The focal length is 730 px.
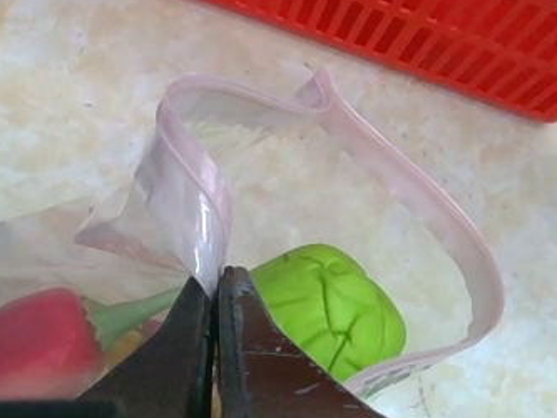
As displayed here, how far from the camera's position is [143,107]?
461 mm

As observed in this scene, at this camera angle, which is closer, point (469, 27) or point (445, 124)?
point (469, 27)

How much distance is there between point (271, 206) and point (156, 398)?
1.220 ft

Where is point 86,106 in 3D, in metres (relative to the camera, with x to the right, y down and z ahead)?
(-0.123, -0.066, 0.452)

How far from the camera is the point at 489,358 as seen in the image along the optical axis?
0.44m

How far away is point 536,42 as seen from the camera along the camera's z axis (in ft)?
1.48

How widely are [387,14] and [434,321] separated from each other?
0.19 metres

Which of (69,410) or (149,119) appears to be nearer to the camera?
(69,410)

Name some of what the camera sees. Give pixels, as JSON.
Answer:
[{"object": "green pear-like fruit", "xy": [332, 303]}]

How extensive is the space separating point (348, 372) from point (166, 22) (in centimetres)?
31.7

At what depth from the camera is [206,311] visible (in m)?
0.12

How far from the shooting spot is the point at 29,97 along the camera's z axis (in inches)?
17.49

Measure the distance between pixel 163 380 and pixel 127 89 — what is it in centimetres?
40.0

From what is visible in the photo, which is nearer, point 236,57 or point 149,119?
point 149,119

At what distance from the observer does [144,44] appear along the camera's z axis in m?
0.48

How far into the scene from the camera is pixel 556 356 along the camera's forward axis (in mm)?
453

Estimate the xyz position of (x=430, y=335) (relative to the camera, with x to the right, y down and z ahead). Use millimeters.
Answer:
(89, 75, 440)

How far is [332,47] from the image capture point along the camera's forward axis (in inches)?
20.42
